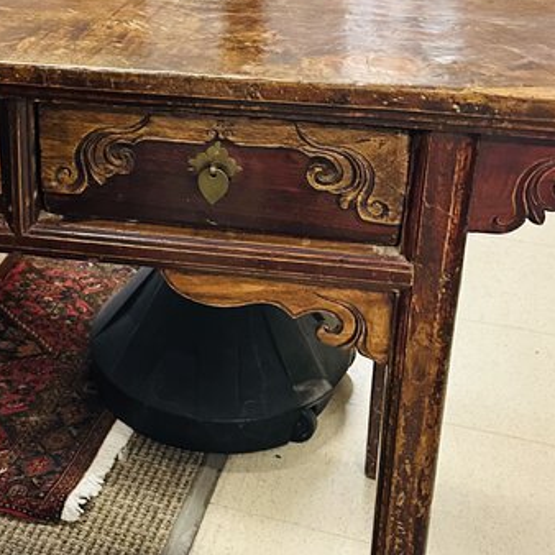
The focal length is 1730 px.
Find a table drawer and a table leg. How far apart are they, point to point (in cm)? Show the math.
Table drawer: at (224, 173), depth ~ 194.9 cm
Table leg: at (408, 458), depth ~ 205.2 cm
Gap in the image plane ~ 40.4 cm
Depth gap = 205.2 - 194.9 = 10.3 cm
Distance = sqrt(gap in the image plane**2 + depth gap**2) = sqrt(40.4**2 + 10.3**2) = 41.7 cm
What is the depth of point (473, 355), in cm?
313.2
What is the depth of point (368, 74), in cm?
186.2
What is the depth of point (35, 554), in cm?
268.5
